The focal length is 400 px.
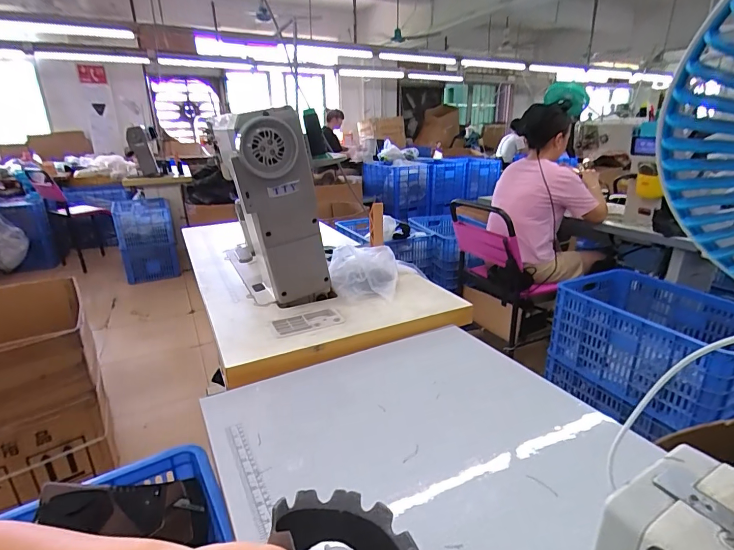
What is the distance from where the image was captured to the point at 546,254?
186.9 centimetres

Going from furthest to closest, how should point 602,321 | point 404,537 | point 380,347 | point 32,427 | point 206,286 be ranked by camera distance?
1. point 602,321
2. point 32,427
3. point 206,286
4. point 380,347
5. point 404,537

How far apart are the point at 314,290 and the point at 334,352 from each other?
0.705 ft

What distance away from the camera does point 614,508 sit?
21.9 cm

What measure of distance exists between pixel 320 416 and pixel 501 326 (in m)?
1.405

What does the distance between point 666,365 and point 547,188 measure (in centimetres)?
86.1

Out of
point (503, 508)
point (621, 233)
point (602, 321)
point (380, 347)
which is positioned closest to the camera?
point (503, 508)

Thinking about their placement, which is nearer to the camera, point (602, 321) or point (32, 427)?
point (32, 427)

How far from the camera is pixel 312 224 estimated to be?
89.3 centimetres

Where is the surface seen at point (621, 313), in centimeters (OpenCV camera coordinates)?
(87.5, 13.4, 138.0)

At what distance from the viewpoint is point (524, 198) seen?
183.6 cm

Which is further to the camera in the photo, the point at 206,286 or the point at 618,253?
the point at 618,253

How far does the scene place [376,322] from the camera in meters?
0.844

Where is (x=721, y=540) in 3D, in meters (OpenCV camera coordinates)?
(0.172, 0.129, 0.195)

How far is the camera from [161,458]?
2.444 ft

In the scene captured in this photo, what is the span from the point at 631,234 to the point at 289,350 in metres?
1.731

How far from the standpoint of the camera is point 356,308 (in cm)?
93.1

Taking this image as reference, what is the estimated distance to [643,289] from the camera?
64.76 inches

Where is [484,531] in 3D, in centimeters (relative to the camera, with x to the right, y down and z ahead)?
(13.0, 28.5, 44.6)

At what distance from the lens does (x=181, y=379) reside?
209.7 centimetres

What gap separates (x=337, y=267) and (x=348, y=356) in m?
0.300

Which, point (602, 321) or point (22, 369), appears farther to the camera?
point (602, 321)

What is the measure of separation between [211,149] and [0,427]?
0.991 metres
